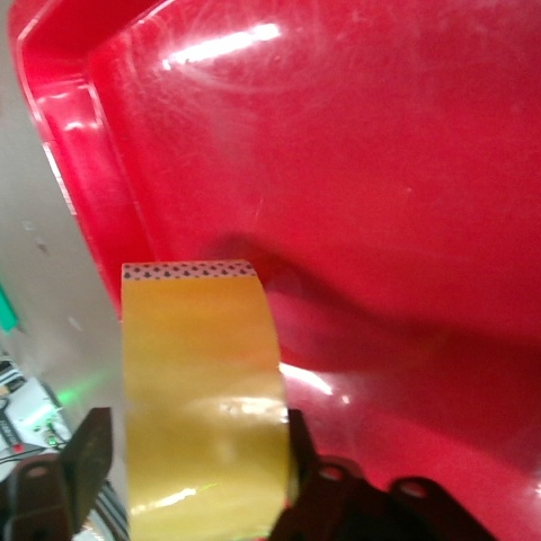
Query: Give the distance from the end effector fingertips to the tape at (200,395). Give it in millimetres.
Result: Something like 38 mm.
